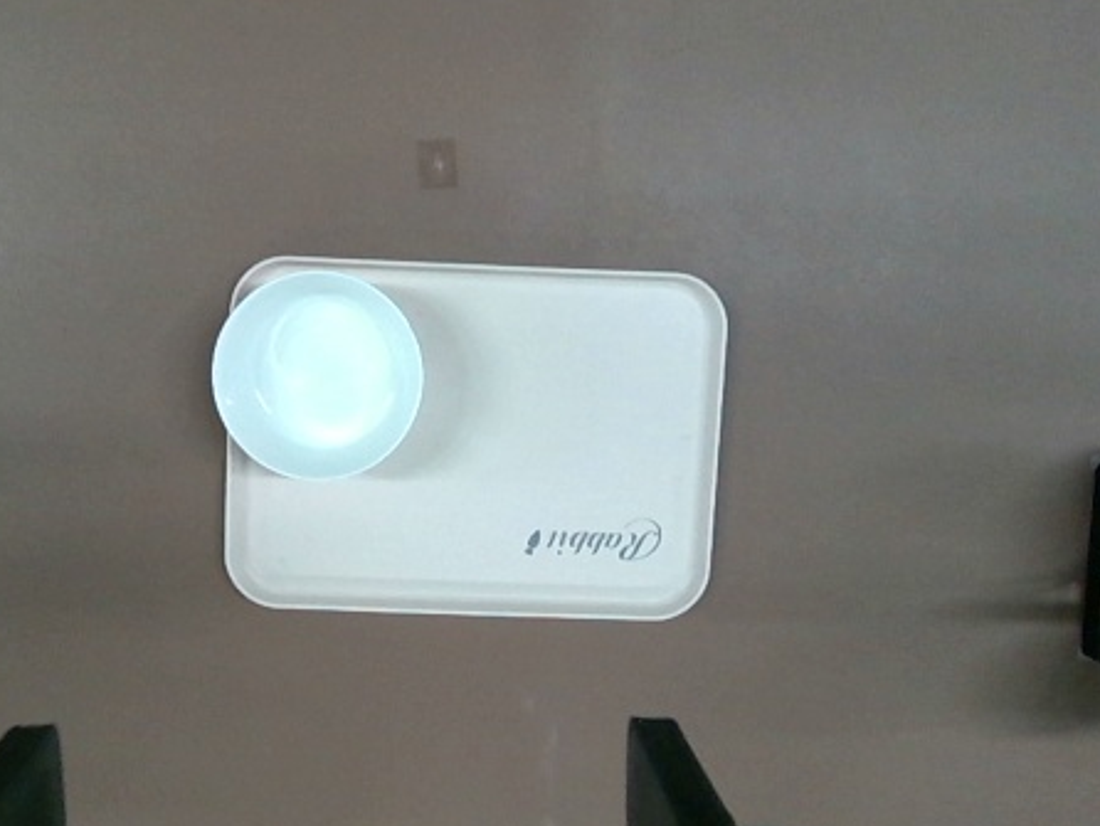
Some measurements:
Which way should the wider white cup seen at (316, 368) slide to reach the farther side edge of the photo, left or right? right
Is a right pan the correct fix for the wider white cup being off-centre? no
